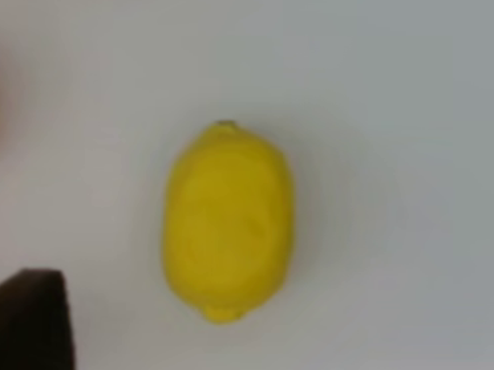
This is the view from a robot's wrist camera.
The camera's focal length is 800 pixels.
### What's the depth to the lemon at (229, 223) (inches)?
13.2in

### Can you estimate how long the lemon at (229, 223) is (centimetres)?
8.8cm

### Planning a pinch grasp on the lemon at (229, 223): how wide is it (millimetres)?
55mm

